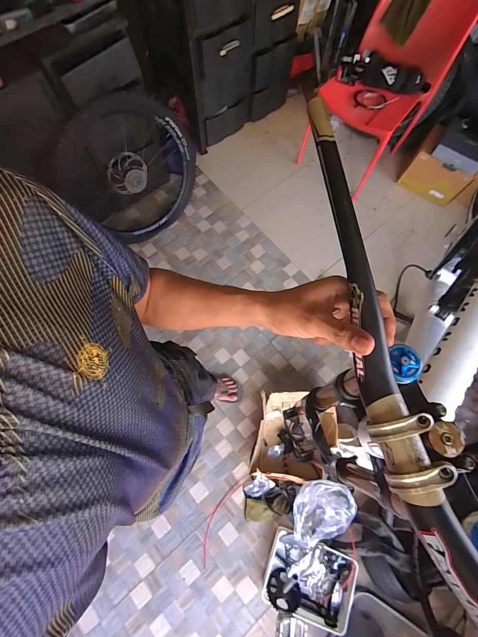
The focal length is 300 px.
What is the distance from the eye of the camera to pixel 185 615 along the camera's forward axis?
1.18 meters

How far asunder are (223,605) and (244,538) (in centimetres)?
24.5

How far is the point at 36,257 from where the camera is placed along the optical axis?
22.2 cm

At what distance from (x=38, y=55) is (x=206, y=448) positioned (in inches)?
64.32

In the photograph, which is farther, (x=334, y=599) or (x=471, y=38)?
(x=471, y=38)

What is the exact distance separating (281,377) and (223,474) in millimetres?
513

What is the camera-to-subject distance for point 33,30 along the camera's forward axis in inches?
35.54

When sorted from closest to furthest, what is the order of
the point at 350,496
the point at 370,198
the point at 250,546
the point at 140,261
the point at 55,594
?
the point at 55,594 < the point at 140,261 < the point at 350,496 < the point at 250,546 < the point at 370,198

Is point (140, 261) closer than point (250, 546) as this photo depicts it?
Yes

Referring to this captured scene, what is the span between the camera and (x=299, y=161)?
184.6 centimetres

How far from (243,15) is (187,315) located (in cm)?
163.2

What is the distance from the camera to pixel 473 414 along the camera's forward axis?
124.9 cm

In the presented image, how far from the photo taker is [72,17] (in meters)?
0.93

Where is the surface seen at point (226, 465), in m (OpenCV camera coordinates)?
(-0.058, 0.665, 1.355)

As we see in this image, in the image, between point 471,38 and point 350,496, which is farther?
point 471,38

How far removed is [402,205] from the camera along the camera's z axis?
5.850ft

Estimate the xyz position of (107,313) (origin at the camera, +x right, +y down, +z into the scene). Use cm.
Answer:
(-12.4, -0.5, 27.9)

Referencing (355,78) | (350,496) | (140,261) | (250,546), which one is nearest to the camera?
(140,261)

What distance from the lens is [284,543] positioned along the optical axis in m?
1.24

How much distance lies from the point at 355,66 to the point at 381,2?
0.25 metres

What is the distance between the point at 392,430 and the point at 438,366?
168mm

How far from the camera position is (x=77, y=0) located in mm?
915

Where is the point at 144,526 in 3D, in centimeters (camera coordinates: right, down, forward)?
(-40.5, 88.5, 127.3)
